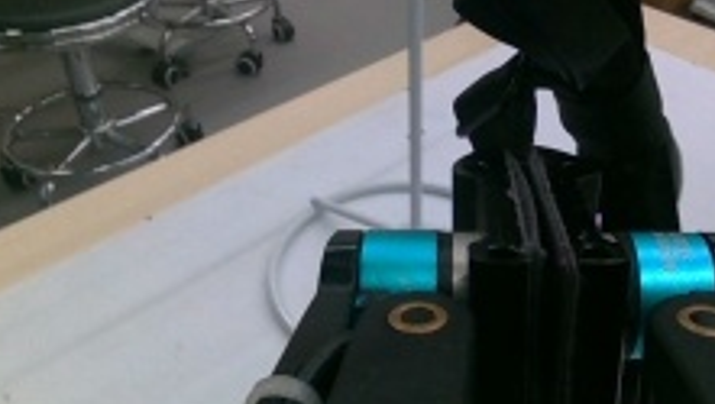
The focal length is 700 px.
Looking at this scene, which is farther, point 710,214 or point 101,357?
point 710,214

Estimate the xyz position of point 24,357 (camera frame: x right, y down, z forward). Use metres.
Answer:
(-0.147, 0.069, 0.339)

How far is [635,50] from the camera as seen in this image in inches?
4.45

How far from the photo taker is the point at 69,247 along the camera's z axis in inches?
16.61

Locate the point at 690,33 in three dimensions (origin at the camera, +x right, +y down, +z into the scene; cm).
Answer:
(30.5, -15.4, 60.3)

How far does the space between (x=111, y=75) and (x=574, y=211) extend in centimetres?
184.1

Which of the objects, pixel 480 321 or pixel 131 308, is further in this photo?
pixel 131 308

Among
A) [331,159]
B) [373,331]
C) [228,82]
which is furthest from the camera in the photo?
[228,82]

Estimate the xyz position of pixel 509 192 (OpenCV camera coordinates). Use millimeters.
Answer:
(23, -1, 104)

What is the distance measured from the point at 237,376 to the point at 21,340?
104 mm

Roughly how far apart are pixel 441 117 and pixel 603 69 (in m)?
0.369

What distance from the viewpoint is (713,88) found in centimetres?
50.0

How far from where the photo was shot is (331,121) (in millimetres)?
513

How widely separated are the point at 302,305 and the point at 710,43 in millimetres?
456

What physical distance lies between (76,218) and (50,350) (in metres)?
0.120

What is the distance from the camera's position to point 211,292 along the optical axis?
0.364 metres

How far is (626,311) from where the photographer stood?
0.079 m

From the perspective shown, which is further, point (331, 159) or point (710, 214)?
point (331, 159)

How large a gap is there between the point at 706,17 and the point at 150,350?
2.263 metres

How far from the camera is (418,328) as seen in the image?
7.3cm

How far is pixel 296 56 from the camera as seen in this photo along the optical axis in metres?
1.903

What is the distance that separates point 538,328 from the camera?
0.274 ft

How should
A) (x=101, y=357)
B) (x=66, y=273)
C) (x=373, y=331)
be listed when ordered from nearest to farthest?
(x=373, y=331)
(x=101, y=357)
(x=66, y=273)
